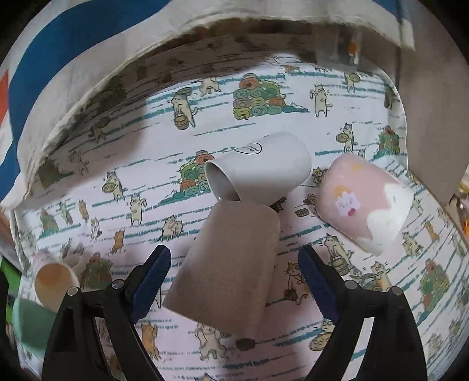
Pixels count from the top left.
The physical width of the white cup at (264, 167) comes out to 3 inches.
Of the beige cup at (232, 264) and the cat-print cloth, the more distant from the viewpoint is the cat-print cloth.
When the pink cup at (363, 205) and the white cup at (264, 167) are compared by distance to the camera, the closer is the pink cup.
